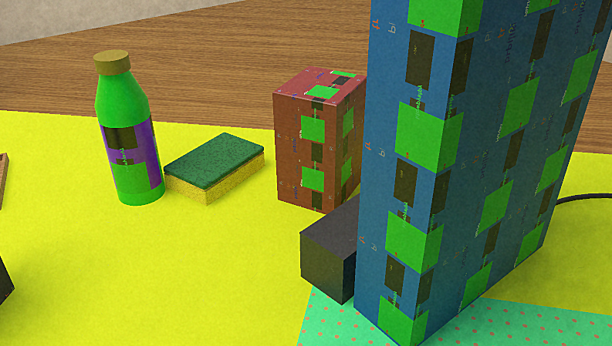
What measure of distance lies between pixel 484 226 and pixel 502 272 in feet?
0.284

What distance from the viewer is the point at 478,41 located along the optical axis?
0.247 m

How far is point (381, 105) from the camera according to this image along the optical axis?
29.1 cm

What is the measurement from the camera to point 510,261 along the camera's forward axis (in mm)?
417

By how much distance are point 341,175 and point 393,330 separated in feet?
0.545

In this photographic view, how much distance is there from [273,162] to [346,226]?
198 mm

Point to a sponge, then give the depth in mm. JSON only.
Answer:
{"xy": [214, 168], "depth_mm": 522}

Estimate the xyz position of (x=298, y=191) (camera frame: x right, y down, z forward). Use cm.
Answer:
(-0.8, 1.8, 50.0)

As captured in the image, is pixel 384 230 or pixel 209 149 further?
pixel 209 149

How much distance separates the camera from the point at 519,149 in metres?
0.332

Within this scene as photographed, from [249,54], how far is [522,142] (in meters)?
2.515

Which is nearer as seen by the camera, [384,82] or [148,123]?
[384,82]

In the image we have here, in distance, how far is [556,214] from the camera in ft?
1.624

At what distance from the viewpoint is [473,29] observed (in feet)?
0.788

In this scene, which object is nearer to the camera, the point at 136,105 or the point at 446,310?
the point at 446,310

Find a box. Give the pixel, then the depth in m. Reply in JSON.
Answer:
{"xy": [319, 137], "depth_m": 0.454}

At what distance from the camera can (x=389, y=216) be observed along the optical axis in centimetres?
32.2

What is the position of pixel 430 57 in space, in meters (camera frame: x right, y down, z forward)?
(0.062, -0.058, 0.251)

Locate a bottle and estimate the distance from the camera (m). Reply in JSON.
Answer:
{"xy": [127, 130], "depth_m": 0.468}

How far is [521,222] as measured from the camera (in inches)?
15.52
